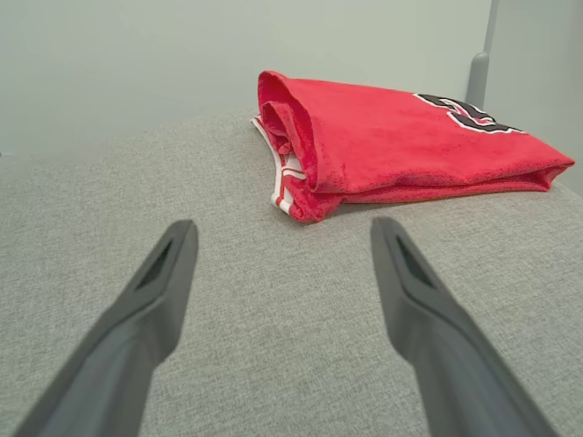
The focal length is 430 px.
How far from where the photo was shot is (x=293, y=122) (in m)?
0.324

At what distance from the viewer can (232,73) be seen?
0.764m

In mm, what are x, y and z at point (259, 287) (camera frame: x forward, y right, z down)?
(248, -19, 39)

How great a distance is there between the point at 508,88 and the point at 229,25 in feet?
4.118

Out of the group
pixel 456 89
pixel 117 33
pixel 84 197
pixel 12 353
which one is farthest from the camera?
pixel 456 89

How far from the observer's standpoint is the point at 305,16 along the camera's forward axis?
753 mm

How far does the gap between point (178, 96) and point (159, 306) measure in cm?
73.5

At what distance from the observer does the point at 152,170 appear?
35.9cm

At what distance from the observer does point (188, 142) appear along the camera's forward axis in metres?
0.404

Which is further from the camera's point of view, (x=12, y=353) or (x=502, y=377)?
(x=12, y=353)

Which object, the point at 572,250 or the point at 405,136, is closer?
the point at 572,250

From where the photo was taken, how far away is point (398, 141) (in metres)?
0.327

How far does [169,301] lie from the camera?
0.084 metres

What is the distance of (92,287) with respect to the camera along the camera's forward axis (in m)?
0.251

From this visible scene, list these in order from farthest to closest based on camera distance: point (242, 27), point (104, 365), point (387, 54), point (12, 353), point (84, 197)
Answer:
point (387, 54) > point (242, 27) > point (84, 197) > point (12, 353) > point (104, 365)

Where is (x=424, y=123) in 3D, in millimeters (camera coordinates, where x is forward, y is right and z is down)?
(351, 107, -77)

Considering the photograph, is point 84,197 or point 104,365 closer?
point 104,365

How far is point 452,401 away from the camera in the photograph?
0.069 meters

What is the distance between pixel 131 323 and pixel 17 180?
35.8 centimetres

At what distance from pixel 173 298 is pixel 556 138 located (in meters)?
1.481

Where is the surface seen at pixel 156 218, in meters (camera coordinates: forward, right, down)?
(0.302, -0.096, 0.000)

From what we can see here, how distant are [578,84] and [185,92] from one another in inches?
58.43

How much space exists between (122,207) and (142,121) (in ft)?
1.601
